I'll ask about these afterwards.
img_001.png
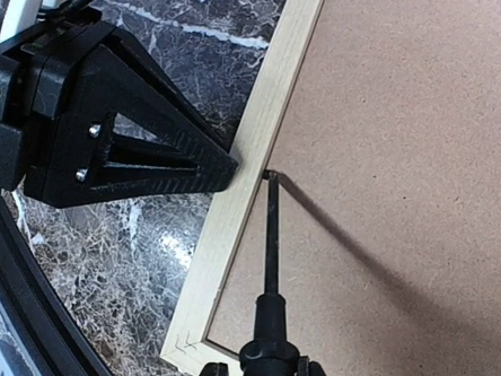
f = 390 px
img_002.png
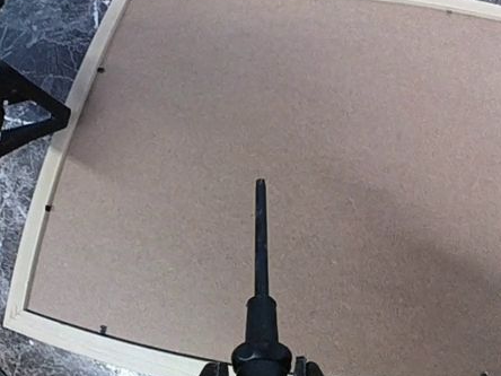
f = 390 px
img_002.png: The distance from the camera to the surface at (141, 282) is 24.9 centimeters.
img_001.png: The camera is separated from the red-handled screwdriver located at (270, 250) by 13.2 centimeters.
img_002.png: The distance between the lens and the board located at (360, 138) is 26.4 centimeters.
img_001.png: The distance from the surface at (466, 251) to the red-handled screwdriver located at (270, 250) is 8.0 centimeters.
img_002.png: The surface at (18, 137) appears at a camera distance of 23.0 centimeters.
